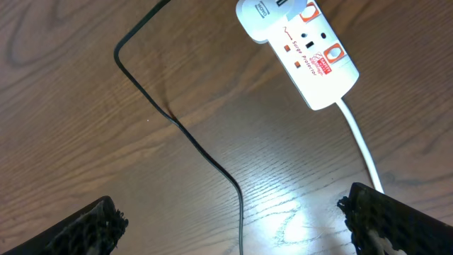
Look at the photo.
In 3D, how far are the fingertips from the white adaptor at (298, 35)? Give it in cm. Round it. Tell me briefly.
Right now, the white adaptor at (298, 35) is 23cm from the gripper tips.
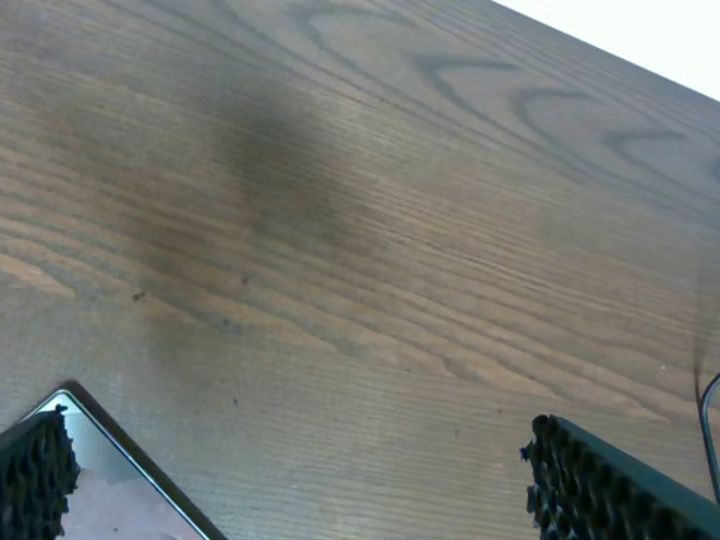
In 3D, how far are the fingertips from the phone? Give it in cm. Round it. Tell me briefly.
Right now, the phone is 21cm from the gripper tips.
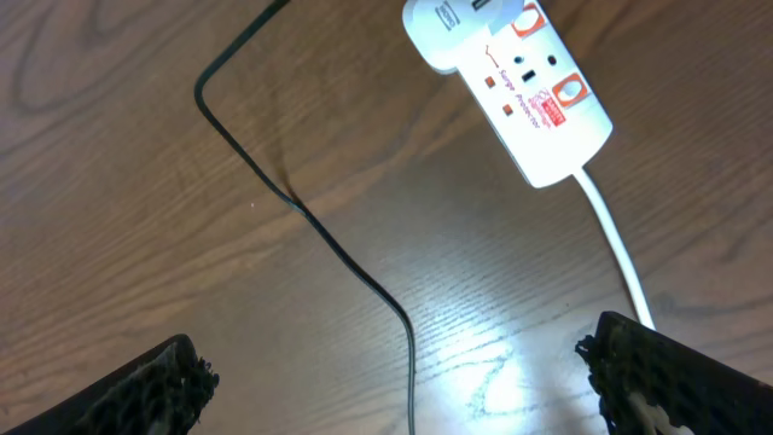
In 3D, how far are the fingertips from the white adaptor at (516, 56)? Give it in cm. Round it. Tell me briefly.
Right now, the white adaptor at (516, 56) is 23cm from the gripper tips.
